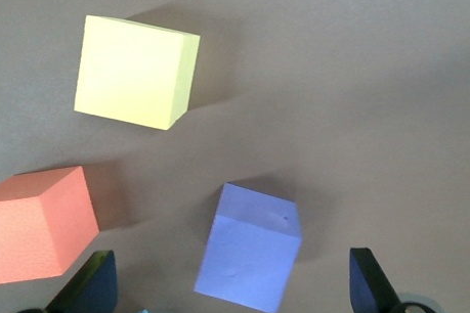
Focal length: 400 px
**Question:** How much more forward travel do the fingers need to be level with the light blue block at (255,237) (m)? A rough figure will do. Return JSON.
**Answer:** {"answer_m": 0.10}

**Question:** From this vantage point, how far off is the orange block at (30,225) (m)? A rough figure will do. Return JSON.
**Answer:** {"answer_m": 0.26}

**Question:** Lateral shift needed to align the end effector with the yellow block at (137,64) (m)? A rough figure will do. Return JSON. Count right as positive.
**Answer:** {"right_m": -0.06}

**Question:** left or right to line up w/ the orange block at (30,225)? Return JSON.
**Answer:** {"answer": "left"}

